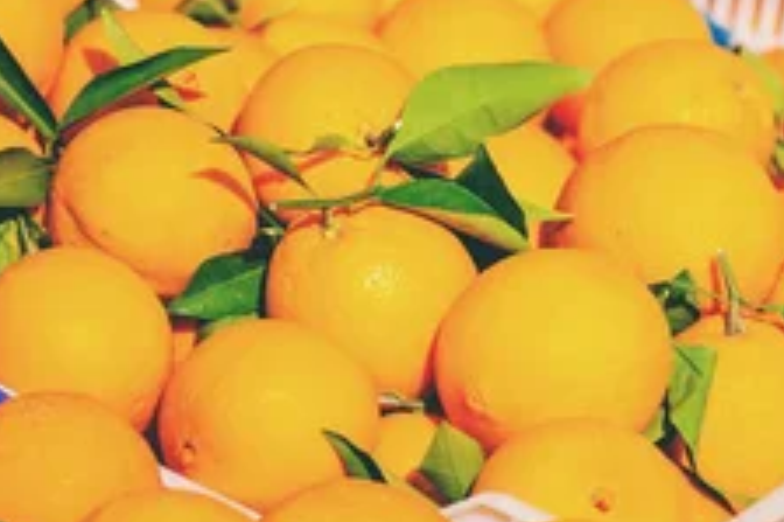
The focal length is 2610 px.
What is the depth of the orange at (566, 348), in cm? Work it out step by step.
Endpoints: (433, 349), (671, 348)
True span ≈ 18.9 cm
Span in pixels = √((671 - 433)² + (349 - 348)²) = 238 px
Distance = focal length · true span / span in pixels = 2610 · 18.9 / 238 = 207.3 cm
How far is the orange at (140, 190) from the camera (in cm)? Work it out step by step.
Endpoints: (63, 152), (249, 244)
True span ≈ 17.4 cm
Span in pixels = √((249 - 63)² + (244 - 152)²) = 208 px
Distance = focal length · true span / span in pixels = 2610 · 17.4 / 208 = 218.3 cm
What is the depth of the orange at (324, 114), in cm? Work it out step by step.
Endpoints: (240, 116), (398, 116)
True span ≈ 13.7 cm
Span in pixels = 398 - 240 = 158 px
Distance = focal length · true span / span in pixels = 2610 · 13.7 / 158 = 226.3 cm
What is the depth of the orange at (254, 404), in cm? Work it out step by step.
Endpoints: (157, 415), (379, 415)
True span ≈ 17.2 cm
Span in pixels = 379 - 157 = 222 px
Distance = focal length · true span / span in pixels = 2610 · 17.2 / 222 = 202.2 cm
